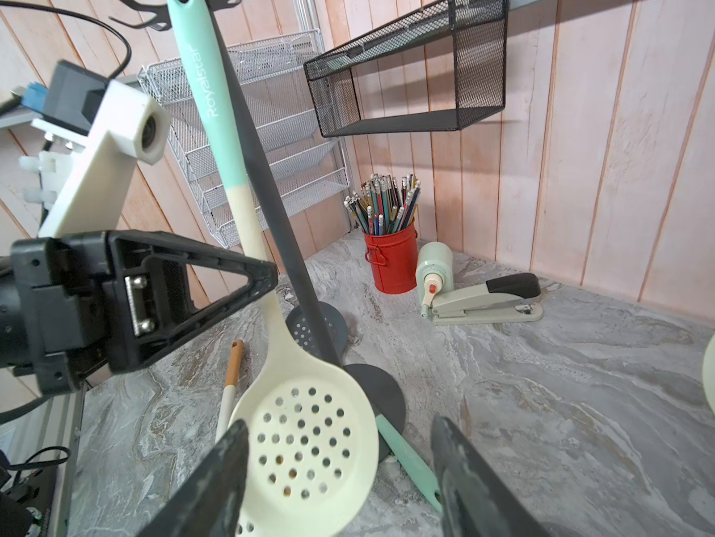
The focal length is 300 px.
distance camera to the stapler at <484, 300>: 0.447 m
farther one between point <527, 87> and point <565, 471>: point <527, 87>
est. distance point <449, 311> to the stapler at <484, 300>: 0.052 m
farther from lens, point <449, 311> or point <462, 263>: point <462, 263>
